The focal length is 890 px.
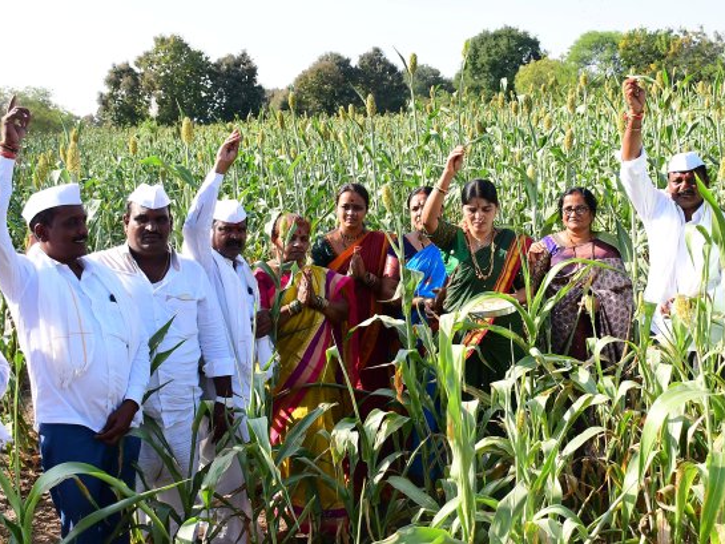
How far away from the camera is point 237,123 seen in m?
8.68

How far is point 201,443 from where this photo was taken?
2.85 meters

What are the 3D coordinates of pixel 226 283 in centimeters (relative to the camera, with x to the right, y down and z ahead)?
(-43, 4, 289)

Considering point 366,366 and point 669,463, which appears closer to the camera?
point 669,463

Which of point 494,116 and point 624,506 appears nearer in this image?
point 624,506

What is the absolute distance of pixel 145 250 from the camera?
2.75m

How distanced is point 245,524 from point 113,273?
0.80 m

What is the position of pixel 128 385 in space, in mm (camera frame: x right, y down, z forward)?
(-631, 306, 2465)

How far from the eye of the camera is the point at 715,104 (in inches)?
165

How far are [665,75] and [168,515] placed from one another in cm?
286

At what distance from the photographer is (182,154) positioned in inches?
323

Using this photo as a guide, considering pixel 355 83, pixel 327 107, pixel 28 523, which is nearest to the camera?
pixel 28 523

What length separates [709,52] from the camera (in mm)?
16521

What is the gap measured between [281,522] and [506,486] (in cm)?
125

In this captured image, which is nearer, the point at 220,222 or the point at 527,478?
the point at 527,478

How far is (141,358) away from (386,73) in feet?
102

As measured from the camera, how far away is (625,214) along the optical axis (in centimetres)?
393

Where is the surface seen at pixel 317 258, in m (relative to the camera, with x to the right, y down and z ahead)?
(-0.17, -0.05, 3.48)

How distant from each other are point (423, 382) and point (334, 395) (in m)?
0.75

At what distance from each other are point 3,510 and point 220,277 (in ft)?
4.68

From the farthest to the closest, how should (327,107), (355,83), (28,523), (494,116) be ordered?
1. (355,83)
2. (327,107)
3. (494,116)
4. (28,523)

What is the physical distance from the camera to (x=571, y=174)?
406cm

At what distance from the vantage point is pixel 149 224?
8.96ft
